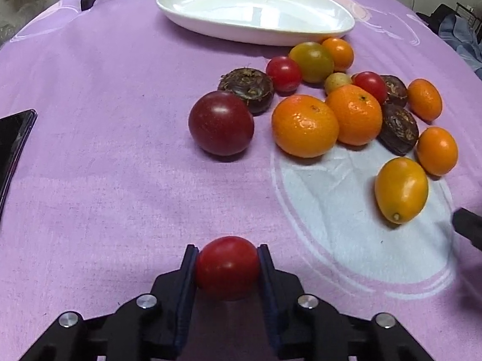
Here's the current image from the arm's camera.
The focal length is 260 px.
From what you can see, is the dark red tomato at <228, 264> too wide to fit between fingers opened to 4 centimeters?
No.
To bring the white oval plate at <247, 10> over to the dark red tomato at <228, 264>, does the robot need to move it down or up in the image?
Down.
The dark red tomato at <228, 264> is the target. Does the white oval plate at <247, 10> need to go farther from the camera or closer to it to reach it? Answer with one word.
Closer.
